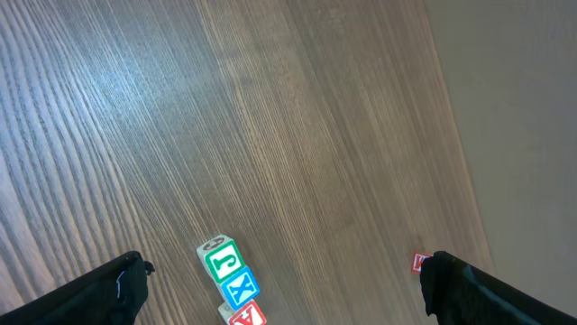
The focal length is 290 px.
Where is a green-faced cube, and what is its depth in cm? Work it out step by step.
Pixel: (219, 254)
Edges: (210, 239), (231, 275)
Size in pixels = √((231 - 210)² + (275 - 239)²) = 42 px
Physical size ≈ 3.8 cm
Depth = focal length · physical size / size in pixels = 290 · 3.8 / 42 = 26.2 cm
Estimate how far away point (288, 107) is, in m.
0.336
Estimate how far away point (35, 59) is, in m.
0.224
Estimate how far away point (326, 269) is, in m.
0.351
